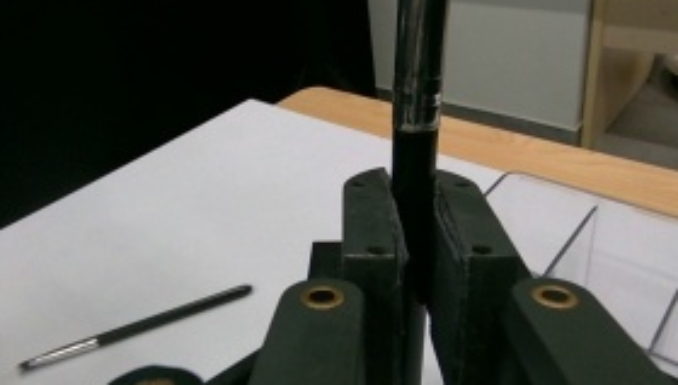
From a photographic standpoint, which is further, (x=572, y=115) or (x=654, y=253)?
(x=572, y=115)

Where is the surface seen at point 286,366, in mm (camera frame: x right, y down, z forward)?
(-6, 19, 58)

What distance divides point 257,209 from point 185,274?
0.273ft

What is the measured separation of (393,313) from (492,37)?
1.536 m

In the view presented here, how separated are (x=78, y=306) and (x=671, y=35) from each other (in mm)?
1361

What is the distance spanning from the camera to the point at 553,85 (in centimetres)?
143.8

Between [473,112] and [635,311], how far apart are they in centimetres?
146.7

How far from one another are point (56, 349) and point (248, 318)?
12.0 centimetres

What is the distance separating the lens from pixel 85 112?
114.2 cm

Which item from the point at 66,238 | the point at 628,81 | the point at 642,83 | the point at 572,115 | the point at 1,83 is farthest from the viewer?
the point at 642,83

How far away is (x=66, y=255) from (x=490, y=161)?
36.7cm

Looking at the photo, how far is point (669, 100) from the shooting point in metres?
1.651

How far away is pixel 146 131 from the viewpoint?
1278 millimetres

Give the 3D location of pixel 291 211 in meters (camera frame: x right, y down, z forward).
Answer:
(-0.038, 0.016, 0.429)

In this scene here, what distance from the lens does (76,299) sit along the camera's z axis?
380mm

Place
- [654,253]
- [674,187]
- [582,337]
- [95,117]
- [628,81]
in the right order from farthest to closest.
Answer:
[628,81] > [95,117] > [674,187] > [654,253] > [582,337]

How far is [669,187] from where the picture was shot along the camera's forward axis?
1.333ft

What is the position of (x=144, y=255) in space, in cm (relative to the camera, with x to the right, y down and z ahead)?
(-14.9, 4.8, 41.1)

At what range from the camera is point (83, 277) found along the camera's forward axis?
1.310ft

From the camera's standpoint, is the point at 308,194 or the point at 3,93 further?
the point at 3,93

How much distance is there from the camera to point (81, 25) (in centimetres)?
108.8

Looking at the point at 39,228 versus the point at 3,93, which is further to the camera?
the point at 3,93

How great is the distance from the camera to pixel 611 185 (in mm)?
419
